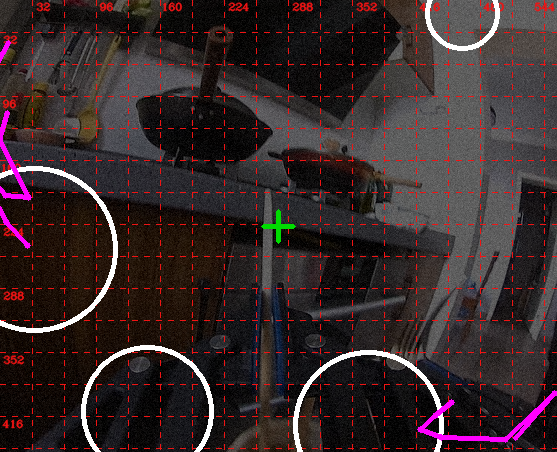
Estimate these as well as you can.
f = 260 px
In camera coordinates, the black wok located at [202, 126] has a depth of 47.2 centimeters.
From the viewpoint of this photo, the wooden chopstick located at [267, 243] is 14.7 centimeters away.
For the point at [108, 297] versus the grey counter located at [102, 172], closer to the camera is the grey counter located at [102, 172].
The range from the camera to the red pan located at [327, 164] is 72.4 centimeters.
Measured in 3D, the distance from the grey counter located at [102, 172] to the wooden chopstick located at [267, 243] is 19.8 centimeters.
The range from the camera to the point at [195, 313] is 34.0 centimeters.
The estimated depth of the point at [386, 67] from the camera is 97.7 centimeters.
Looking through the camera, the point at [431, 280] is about 90.5 centimeters away.
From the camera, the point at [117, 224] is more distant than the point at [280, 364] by 18.7 centimeters.
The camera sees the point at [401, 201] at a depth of 119.2 centimeters.
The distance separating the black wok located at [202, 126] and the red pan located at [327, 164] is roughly 38.8 centimeters.
